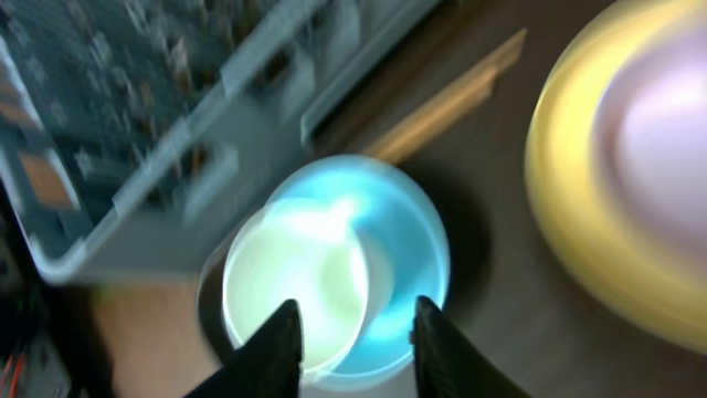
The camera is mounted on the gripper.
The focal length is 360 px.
[request] Measure the spot at <81, 202> to the spot at <180, 106>, straight line. In centimeters, please. Tell me briefly.
[reply] About 11.0 centimetres, straight-line.
[request] Measure the spot at <200, 295> to the spot at <359, 356>, straight line. In centimeters, please. Tell me briefly.
[reply] About 14.5 centimetres, straight-line.
[request] Measure the spot at <333, 124> to the spot at <472, 147>, straight line. In centimeters, please. Tell me briefly.
[reply] About 9.7 centimetres, straight-line.
[request] ok so the spot at <472, 147> and the spot at <200, 295>, which one is further away from the camera in this shot
Answer in a sentence.
[reply] I'd go with the spot at <200, 295>.
